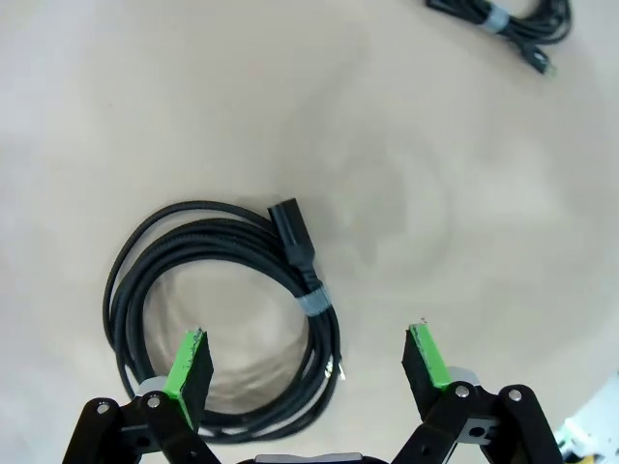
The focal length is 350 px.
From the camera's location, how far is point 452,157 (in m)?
0.192

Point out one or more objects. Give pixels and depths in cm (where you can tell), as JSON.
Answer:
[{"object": "desk", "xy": [193, 97], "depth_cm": 16.5}, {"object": "coiled cable", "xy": [312, 304]}]

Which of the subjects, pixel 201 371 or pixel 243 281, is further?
pixel 243 281

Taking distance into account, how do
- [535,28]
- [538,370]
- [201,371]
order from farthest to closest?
[538,370], [535,28], [201,371]

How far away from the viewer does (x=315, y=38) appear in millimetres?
167

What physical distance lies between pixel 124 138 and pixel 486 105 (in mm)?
213

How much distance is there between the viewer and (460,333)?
0.714 ft

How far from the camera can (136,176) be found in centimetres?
16.8

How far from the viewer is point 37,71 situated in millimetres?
144

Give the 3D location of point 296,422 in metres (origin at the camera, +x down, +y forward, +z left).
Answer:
(0.120, 0.206, 0.008)

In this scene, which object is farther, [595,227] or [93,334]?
[595,227]

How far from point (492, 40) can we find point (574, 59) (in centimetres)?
9.1

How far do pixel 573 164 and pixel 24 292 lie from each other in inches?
15.47

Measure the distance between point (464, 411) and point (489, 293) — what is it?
0.152 metres

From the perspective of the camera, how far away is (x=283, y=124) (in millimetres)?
175

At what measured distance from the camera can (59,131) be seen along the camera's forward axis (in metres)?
0.156

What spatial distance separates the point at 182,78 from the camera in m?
0.162

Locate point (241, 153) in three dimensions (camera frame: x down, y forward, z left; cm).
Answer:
(-4.4, 17.5, 3.4)
